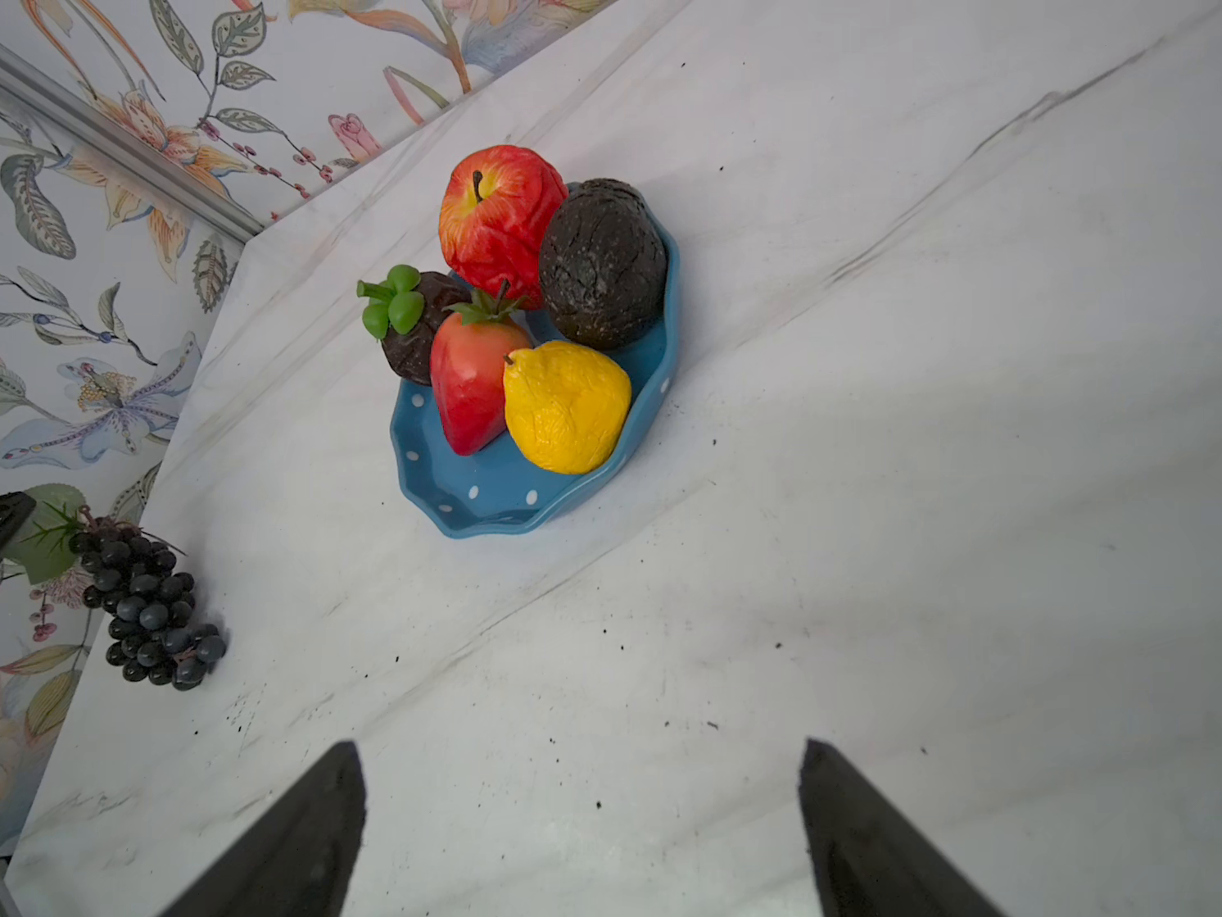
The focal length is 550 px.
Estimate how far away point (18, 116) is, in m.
0.595
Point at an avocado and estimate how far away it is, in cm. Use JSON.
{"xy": [600, 257], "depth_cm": 22.7}
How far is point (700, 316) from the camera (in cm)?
26.4
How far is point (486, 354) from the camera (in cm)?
26.7
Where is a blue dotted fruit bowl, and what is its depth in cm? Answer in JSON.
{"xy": [486, 493], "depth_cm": 30.0}
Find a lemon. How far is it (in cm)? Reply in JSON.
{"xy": [568, 387], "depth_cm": 23.0}
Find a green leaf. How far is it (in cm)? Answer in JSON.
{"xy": [38, 220], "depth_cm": 60.8}
